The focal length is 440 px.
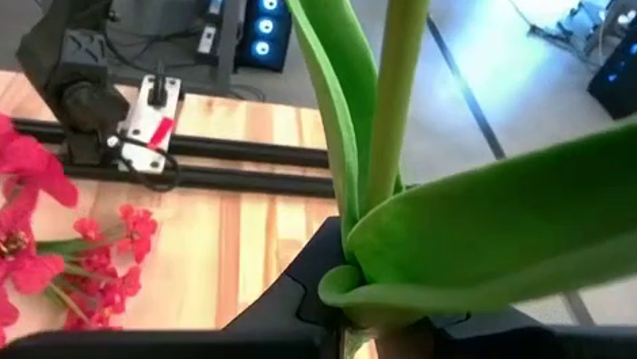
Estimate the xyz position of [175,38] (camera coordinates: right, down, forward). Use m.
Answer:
(-0.669, -0.663, 2.023)

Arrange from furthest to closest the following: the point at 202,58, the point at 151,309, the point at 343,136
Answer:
the point at 202,58 > the point at 151,309 > the point at 343,136

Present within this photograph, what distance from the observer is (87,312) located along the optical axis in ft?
1.244

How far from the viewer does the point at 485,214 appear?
63 millimetres

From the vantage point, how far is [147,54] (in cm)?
191.9

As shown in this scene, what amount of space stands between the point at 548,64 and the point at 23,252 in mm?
3399

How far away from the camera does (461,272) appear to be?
6.6cm

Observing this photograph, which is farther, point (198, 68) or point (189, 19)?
point (189, 19)

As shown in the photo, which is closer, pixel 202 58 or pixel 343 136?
pixel 343 136

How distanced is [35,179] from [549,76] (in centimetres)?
322.9

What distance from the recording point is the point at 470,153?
208.5 centimetres

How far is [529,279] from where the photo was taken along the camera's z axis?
2.26 inches

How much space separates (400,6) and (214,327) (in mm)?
408

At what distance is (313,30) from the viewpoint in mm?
103

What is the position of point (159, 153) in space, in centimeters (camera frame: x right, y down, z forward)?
(-18.8, -3.1, 51.5)

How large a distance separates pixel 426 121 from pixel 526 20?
1919mm

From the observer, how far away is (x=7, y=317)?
0.158m

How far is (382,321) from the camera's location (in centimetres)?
7.1

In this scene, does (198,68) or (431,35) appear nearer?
(198,68)

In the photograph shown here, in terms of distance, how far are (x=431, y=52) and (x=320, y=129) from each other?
2.294m

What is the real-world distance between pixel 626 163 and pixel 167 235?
476mm

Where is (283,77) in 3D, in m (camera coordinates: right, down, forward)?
(-0.167, -0.498, 2.116)

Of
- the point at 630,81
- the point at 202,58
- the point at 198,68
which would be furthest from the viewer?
the point at 630,81
